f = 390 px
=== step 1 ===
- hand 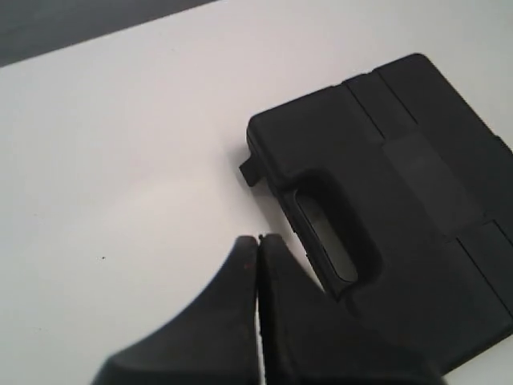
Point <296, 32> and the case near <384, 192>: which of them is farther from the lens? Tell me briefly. Point <296, 32> is more distant.
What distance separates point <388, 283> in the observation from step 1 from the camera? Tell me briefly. 30.8 centimeters, roughly.
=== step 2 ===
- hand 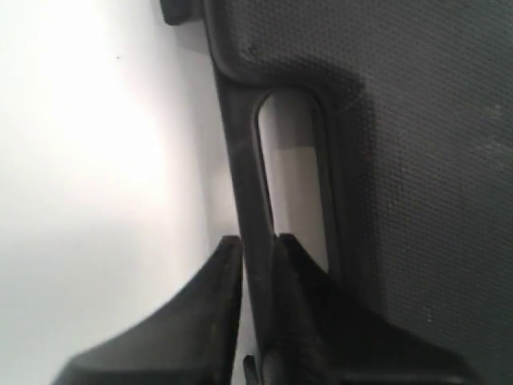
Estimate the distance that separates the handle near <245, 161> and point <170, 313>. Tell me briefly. Around 7.4 centimeters, point to point.
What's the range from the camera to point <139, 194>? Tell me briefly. That's 18.4 centimeters.
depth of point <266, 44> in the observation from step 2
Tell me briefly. Roughly 11.6 centimeters.
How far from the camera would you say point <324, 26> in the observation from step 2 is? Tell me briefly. It's roughly 11.5 centimeters from the lens.
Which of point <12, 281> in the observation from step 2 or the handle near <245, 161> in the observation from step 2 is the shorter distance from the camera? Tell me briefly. The handle near <245, 161> in the observation from step 2.
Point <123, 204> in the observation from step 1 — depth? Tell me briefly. Looks like 40.0 centimeters.
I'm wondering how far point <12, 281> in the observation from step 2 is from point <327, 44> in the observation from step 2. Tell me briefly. I'd say 17.8 centimeters.
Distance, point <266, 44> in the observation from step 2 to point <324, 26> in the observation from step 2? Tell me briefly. Around 1.8 centimeters.
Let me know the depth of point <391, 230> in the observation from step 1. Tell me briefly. Approximately 32.5 centimeters.
